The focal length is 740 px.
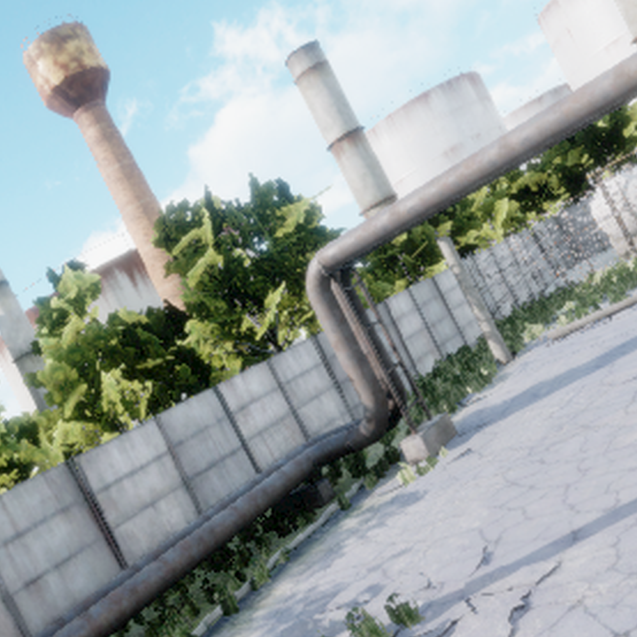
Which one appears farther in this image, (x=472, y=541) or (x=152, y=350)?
(x=152, y=350)

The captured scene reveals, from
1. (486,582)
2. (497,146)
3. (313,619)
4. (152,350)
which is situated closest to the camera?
(486,582)

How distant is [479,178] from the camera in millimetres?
15432

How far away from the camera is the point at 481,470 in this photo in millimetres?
14284

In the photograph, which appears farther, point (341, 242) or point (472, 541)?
point (341, 242)

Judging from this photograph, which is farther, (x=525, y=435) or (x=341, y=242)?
(x=341, y=242)

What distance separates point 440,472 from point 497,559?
581 centimetres

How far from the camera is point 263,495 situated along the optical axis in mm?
15676

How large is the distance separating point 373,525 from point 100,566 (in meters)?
6.08

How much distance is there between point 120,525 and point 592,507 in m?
10.0

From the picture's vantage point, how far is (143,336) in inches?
896

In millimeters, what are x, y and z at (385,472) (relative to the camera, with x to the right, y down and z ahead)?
(1501, 3782, 17881)

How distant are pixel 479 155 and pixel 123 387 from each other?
13.3 meters

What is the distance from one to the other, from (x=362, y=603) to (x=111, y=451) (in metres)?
8.39

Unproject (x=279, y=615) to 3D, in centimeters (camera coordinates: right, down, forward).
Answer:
(-62, 469, 1113)

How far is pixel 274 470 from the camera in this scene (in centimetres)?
1792

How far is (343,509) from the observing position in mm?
15874

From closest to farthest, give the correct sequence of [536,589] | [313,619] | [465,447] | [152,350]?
[536,589] < [313,619] < [465,447] < [152,350]

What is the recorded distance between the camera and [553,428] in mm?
14951

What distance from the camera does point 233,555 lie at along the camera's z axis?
627 inches

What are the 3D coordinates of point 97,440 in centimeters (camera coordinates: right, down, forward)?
(-707, 392, 2237)

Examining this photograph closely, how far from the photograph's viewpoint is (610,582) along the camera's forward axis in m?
7.89

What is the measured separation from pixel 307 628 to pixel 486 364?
53.1ft
